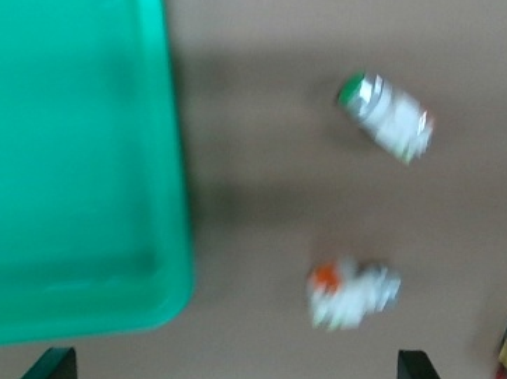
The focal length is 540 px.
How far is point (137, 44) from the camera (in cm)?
34.6
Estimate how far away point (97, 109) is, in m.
0.37
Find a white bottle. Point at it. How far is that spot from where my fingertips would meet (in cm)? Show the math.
Where the fingertips would meet: pixel (239, 362), depth ≈ 16.4 cm
White bottle: pixel (352, 295), depth ≈ 40.1 cm
Ahead = object depth - fingertip depth = 40.1 - 16.4 = 23.7 cm
Right of the fingertips ≈ 6.9 cm
Down from the fingertips ≈ 4.0 cm
Straight-line distance = √(ahead² + right² + down²) = √(23.7² + 6.9² + 4.0²) = 25.0 cm
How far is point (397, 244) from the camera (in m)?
0.43
